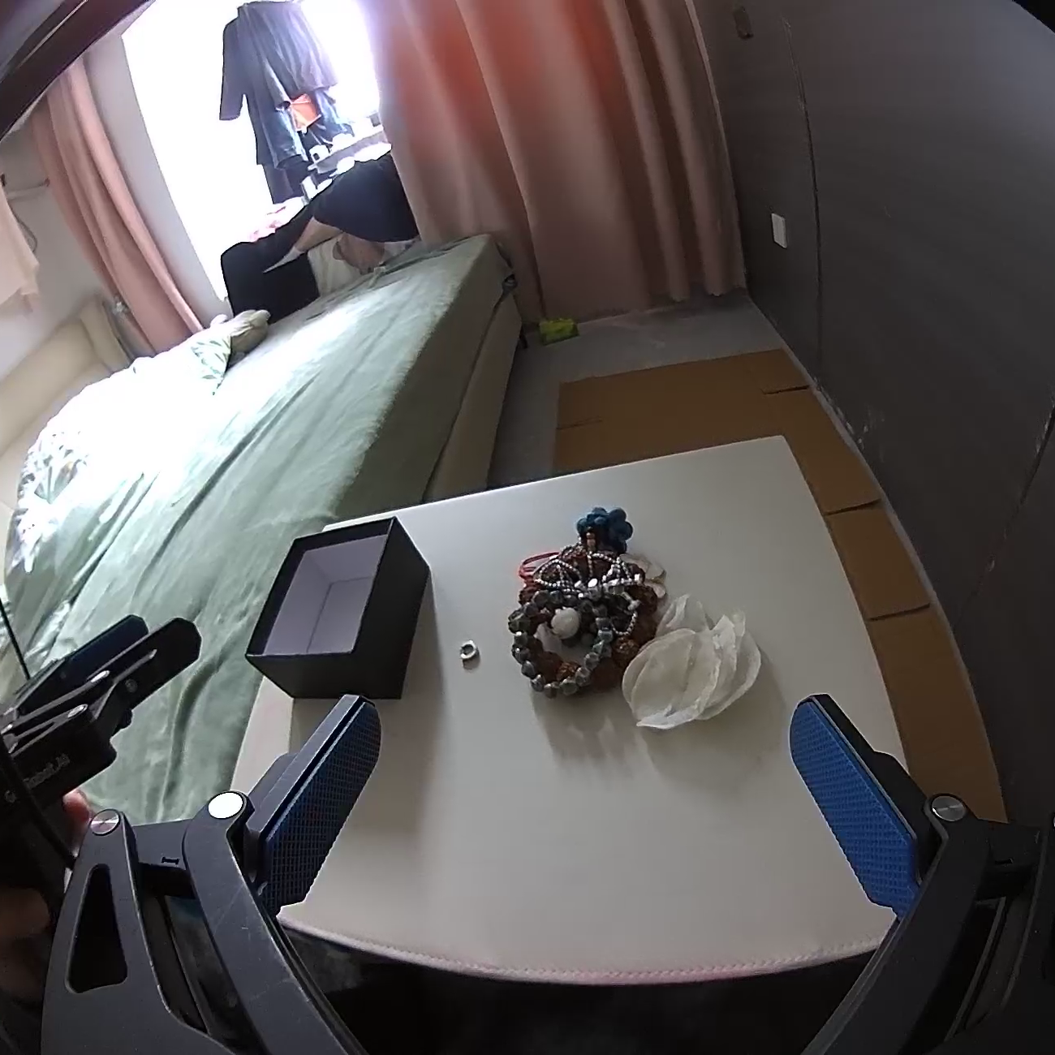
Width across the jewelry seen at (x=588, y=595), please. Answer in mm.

about 84 millimetres

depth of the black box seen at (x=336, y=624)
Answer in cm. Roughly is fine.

about 37 centimetres

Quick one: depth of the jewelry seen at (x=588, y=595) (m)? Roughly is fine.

about 0.30 metres

